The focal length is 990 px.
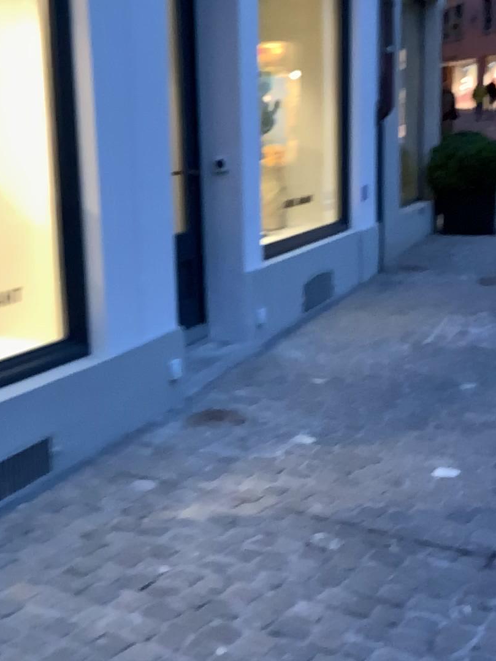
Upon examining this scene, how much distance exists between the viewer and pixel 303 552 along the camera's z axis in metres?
3.06

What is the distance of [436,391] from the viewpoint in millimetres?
4747

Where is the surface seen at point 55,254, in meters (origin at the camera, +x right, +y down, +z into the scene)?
(-0.80, -0.32, 4.08)

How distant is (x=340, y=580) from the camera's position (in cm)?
288

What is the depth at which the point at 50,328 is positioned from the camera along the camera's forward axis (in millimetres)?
4211

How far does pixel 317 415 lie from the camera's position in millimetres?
4408

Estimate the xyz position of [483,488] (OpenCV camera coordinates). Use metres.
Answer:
(0.83, 0.56, 3.56)

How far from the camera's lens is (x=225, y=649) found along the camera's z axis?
2.52m

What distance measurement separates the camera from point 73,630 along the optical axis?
103 inches

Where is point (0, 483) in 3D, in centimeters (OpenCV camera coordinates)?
(-88, 55, 347)

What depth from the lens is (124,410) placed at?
4160 mm

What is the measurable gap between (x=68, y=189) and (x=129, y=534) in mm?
1532

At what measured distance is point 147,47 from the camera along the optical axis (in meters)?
4.28
